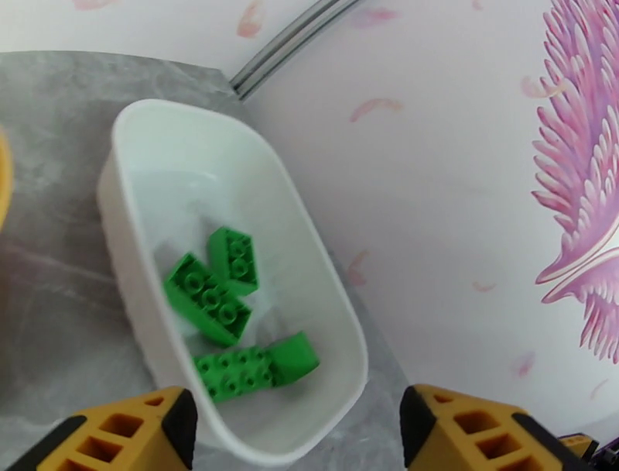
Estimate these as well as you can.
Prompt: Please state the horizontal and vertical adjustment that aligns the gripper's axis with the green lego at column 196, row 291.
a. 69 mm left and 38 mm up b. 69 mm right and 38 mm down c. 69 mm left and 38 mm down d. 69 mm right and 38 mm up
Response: c. 69 mm left and 38 mm down

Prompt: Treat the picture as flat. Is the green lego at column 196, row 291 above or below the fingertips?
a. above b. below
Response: a. above

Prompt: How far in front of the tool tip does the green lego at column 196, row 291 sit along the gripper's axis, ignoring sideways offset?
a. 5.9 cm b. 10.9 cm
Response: b. 10.9 cm

